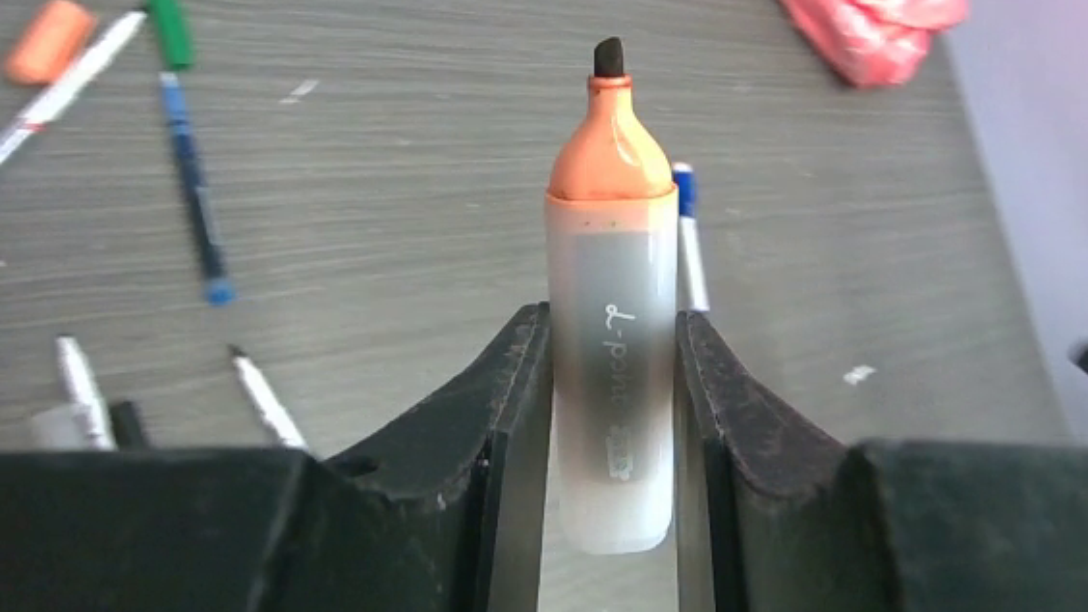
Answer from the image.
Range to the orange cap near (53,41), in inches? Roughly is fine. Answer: Approx. 13 inches
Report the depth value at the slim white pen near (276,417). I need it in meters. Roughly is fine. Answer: Approx. 0.36 meters
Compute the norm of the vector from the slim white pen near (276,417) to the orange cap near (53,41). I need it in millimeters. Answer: Approx. 199 millimeters
